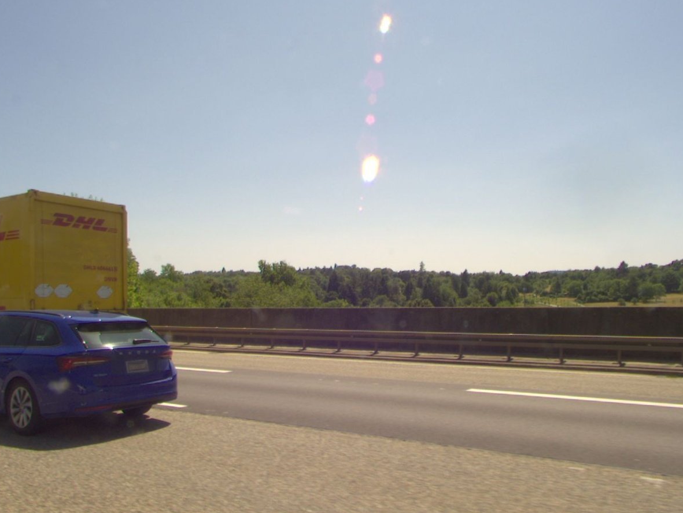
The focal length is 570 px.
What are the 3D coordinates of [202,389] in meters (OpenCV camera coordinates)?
(-2.59, 2.38, 10.44)

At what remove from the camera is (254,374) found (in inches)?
506

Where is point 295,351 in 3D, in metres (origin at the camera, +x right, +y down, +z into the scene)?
(-1.44, 2.90, 17.77)

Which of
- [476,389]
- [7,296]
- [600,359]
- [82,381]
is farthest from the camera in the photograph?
[600,359]

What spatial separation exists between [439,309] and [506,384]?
18.8 ft

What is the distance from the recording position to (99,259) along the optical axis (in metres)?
14.0

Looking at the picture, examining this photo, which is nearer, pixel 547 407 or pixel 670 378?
pixel 547 407

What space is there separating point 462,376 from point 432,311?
4.55 m

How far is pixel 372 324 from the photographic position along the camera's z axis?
710 inches

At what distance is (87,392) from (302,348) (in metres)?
12.5

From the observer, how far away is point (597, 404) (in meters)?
8.86

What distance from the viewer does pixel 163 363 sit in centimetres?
695

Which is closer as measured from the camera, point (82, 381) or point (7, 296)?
point (82, 381)

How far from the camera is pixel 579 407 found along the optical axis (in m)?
8.46

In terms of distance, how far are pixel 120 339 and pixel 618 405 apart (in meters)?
7.34

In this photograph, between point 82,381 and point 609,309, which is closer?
point 82,381

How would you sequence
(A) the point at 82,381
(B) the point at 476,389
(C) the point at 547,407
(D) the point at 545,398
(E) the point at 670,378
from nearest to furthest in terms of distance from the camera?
(A) the point at 82,381 → (C) the point at 547,407 → (D) the point at 545,398 → (B) the point at 476,389 → (E) the point at 670,378

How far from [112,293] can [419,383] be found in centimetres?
803

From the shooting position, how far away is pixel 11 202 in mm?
13315

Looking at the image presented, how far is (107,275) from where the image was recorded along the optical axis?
46.5 ft

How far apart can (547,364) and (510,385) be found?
10.7 ft

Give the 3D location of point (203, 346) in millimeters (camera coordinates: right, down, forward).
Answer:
(-4909, 3095, 20023)

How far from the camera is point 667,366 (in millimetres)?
13036
